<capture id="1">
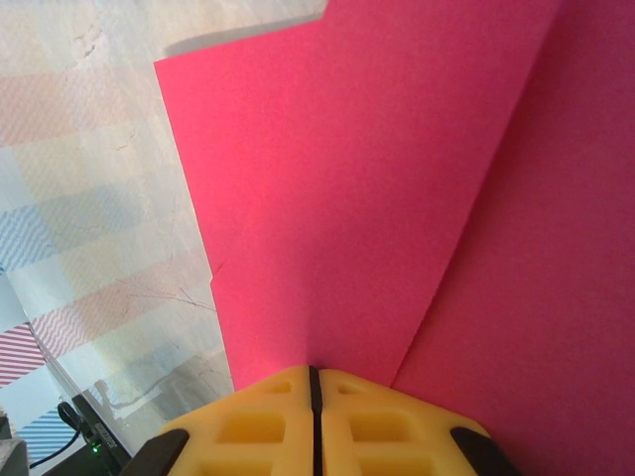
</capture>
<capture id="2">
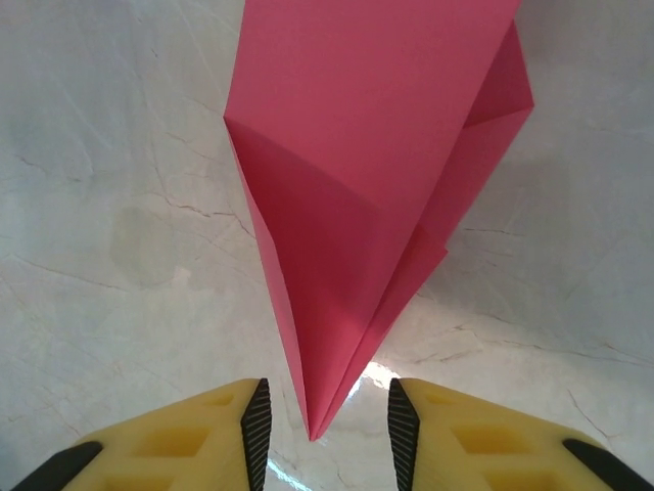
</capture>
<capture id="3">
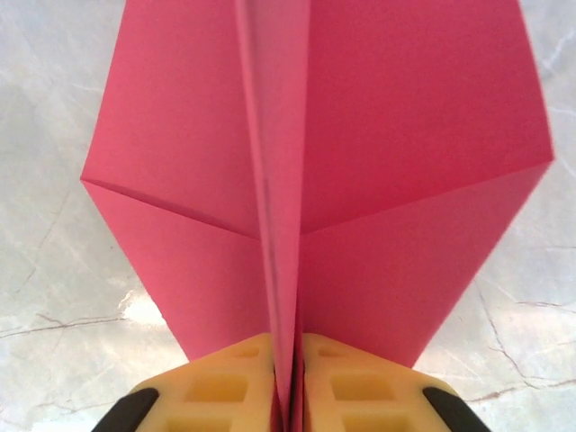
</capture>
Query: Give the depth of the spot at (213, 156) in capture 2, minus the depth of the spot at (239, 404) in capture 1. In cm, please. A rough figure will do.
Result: 9 cm
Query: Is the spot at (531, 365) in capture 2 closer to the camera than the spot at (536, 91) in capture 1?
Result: no
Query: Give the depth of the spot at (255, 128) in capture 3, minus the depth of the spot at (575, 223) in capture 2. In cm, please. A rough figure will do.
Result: -3 cm
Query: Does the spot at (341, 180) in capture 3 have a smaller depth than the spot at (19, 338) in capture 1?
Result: yes
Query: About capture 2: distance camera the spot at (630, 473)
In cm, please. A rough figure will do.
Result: roughly 6 cm
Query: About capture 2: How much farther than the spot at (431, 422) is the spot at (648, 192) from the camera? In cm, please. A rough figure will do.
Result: roughly 4 cm
